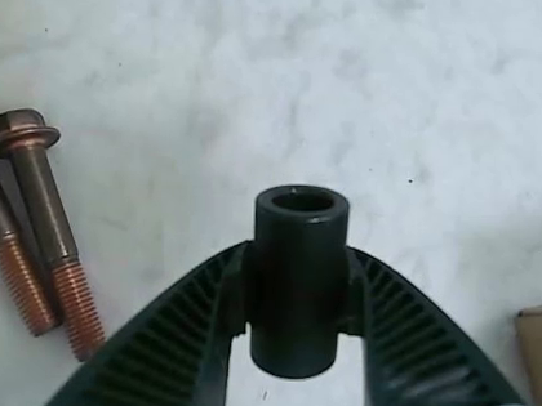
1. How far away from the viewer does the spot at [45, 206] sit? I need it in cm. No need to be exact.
Roughly 18 cm.
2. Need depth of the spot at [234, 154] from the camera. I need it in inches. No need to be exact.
Roughly 8 in.
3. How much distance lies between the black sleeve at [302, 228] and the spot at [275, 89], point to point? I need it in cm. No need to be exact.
It comes to 10 cm.
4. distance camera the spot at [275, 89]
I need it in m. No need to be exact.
Depth: 0.20 m.
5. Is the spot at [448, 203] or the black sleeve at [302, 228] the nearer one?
The black sleeve at [302, 228] is closer to the camera.
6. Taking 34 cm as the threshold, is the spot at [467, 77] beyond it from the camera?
no
